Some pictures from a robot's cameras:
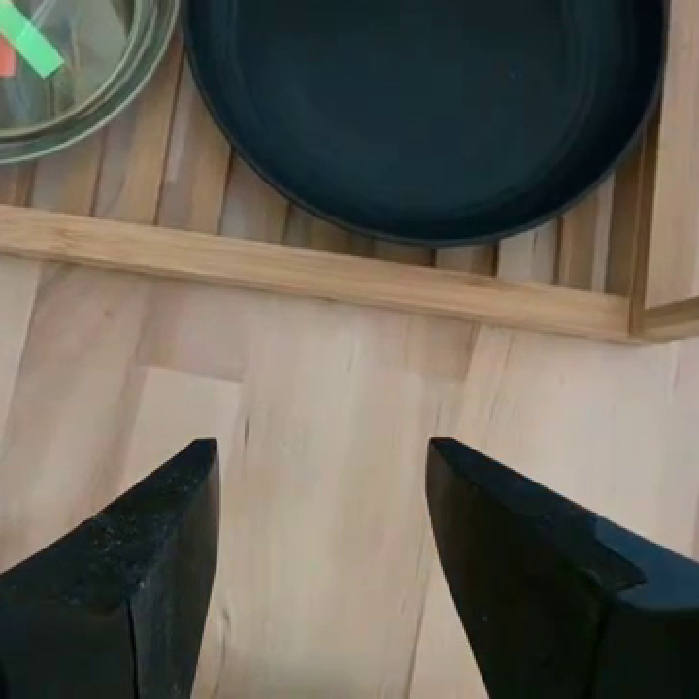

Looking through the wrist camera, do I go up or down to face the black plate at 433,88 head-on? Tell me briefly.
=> The gripper should go up.
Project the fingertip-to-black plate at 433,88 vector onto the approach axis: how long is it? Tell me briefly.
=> Around 7.6 in to go.
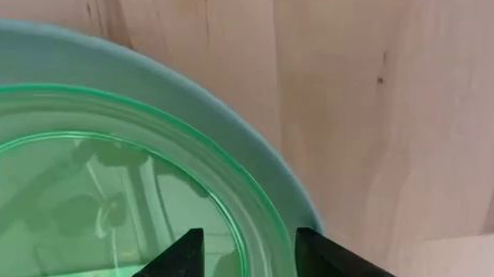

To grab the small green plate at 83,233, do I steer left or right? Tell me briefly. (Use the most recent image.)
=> For the small green plate at 83,233, it's left.
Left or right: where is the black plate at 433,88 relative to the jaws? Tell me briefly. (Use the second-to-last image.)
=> Right!
